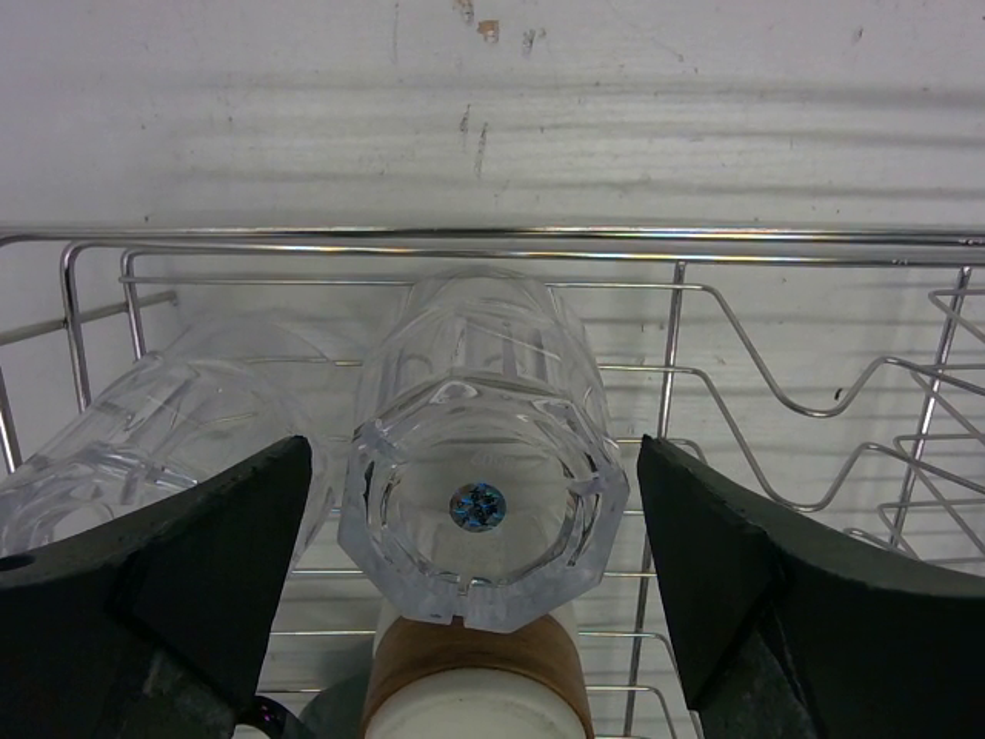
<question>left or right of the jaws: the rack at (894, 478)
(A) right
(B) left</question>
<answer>A</answer>
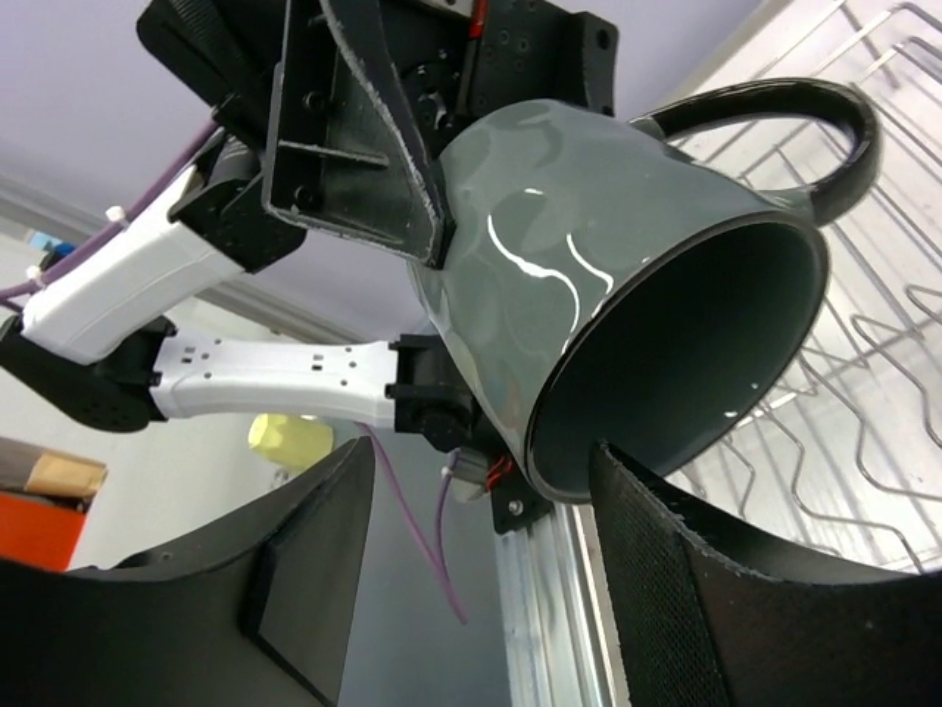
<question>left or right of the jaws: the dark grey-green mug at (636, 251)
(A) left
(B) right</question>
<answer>B</answer>
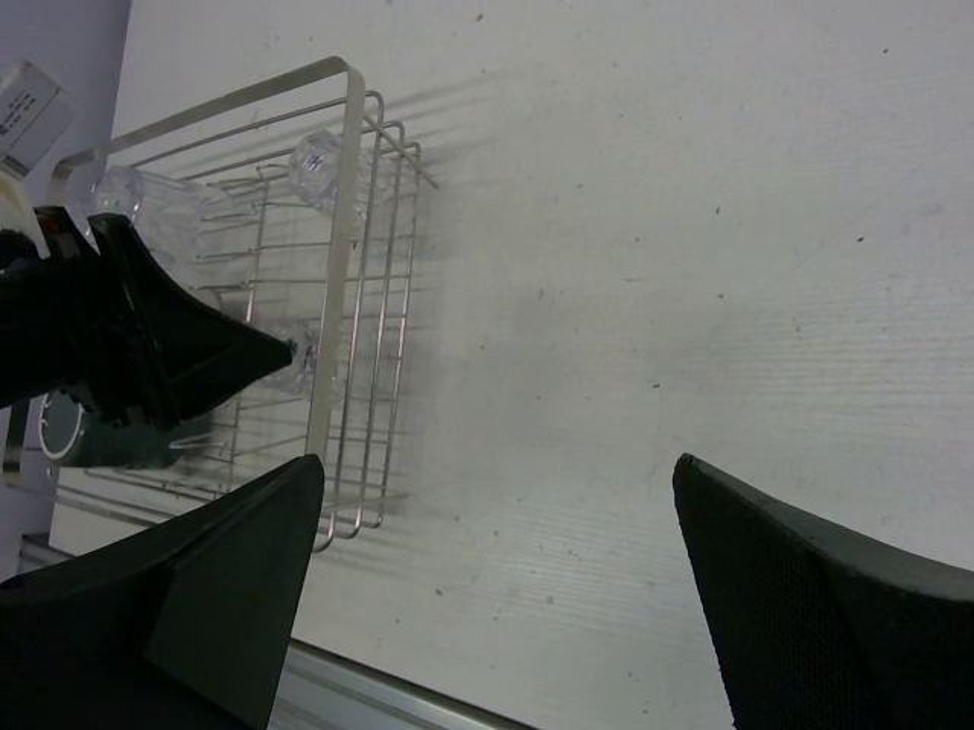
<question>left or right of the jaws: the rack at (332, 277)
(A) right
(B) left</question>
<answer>B</answer>
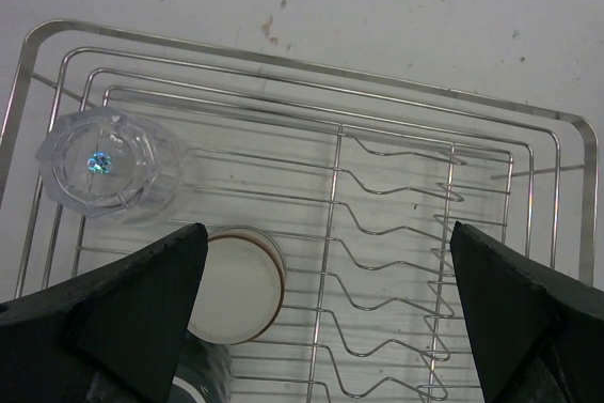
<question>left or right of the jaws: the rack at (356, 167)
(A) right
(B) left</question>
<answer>A</answer>
